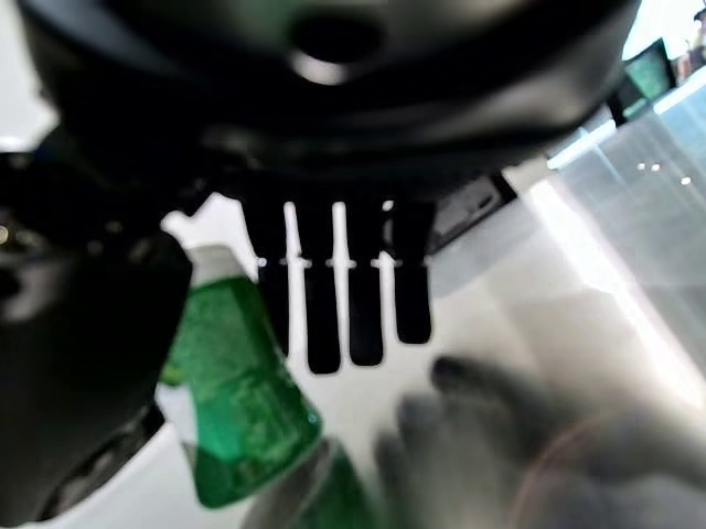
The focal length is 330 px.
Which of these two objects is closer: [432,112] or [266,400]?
[432,112]

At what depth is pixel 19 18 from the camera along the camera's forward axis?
1.89 inches

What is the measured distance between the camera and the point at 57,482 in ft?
0.20

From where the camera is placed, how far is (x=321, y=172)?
60 millimetres

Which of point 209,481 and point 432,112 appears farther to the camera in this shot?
point 209,481

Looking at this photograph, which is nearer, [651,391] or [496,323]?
[651,391]

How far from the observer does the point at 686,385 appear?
0.07 metres

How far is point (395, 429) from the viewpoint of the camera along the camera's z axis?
0.12 m

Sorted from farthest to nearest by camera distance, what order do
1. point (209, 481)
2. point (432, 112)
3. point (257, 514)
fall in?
point (257, 514), point (209, 481), point (432, 112)

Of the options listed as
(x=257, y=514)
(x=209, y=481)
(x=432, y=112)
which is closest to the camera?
(x=432, y=112)

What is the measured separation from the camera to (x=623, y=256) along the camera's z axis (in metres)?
0.12

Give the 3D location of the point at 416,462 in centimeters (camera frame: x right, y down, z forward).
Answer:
(1.9, 5.5, 9.7)

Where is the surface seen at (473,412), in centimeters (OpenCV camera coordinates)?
(3.6, 4.1, 9.8)

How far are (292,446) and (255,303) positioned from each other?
0.05 metres

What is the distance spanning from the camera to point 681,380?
70 millimetres

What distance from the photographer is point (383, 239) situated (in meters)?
0.11

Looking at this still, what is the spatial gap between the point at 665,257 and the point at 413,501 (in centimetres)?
11.4

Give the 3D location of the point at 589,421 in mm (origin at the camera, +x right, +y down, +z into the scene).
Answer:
(52, 32, 73)

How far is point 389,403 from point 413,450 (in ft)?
0.10

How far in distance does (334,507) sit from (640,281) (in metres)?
0.12

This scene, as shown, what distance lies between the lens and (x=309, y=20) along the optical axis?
43 mm

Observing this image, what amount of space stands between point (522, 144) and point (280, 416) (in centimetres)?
7.8

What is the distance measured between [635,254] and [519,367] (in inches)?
2.65
